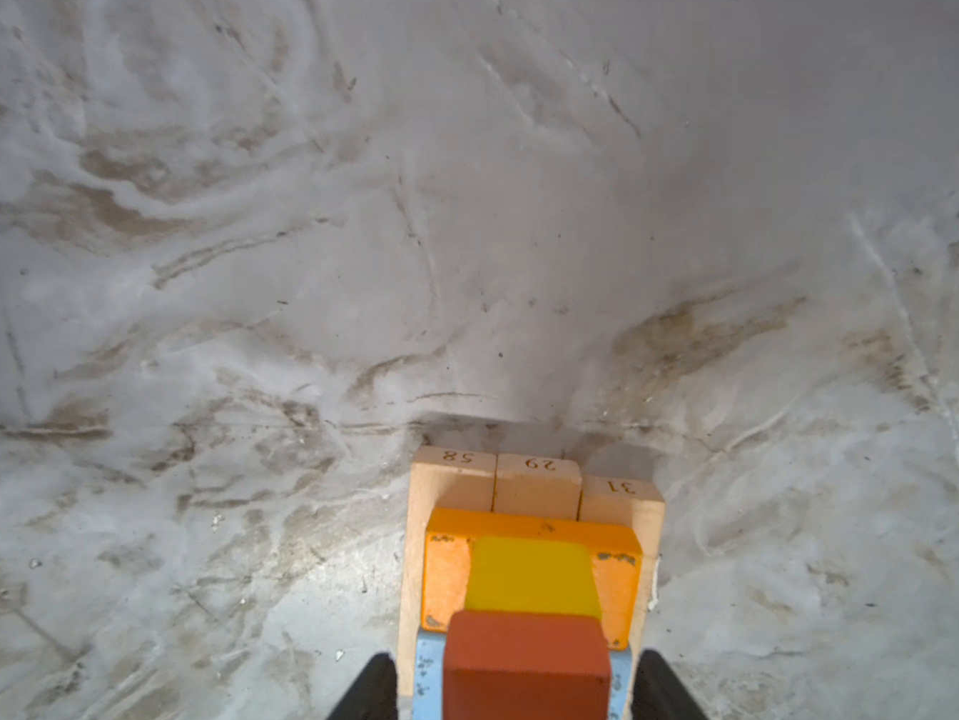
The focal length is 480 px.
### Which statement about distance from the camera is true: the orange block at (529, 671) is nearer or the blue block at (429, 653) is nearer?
The orange block is nearer

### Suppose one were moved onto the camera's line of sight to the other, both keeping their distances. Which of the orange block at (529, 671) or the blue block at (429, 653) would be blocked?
The blue block

